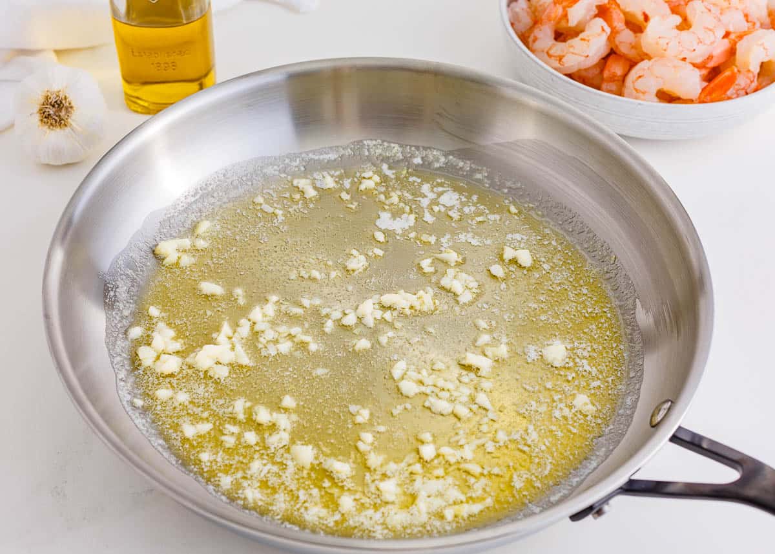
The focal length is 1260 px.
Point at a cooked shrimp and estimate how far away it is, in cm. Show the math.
Pixel: (662, 80)
Endpoints: (624, 81), (701, 78)
Size in pixels = sqrt((701 - 624)^2 + (81 - 78)^2) = 77 px
True size ≈ 4.8 cm
Distance from the camera = focal length * true size / size in pixels = 1260 * 4.8 / 77 = 78.5 cm
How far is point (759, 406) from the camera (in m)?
0.678
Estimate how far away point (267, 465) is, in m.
0.616
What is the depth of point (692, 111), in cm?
77.1
